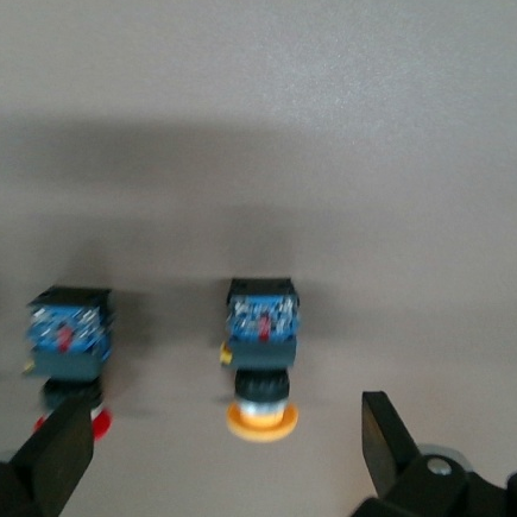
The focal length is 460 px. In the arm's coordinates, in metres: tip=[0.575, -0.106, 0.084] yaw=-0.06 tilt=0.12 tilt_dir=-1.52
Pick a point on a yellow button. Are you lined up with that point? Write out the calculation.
Yellow button: at (264, 357)
Going straight down, the gripper lands at: (232, 320)
Gap right in the image ≈ 0.016 m
Gap up in the image ≈ -0.019 m
Image right, in the arm's axes = (cos(yaw), sin(yaw)) = (cos(-0.06), sin(-0.06)) = (0.998, -0.060)
Image up, in the arm's axes = (-sin(yaw), cos(yaw)) = (0.060, 0.998)
Move = gap right · image right + gap up · image up = 0.016 · (0.998, -0.060) + (-0.019) · (0.060, 0.998) = (0.015, -0.020) m
New position = tip + move = (0.575, -0.106) + (0.015, -0.020) = (0.590, -0.126) m
Length of the move = √(0.015² + (-0.020)²) = 0.025 m
Lined up (within 0.02 m)? 0.025 ≥ 0.02, so no
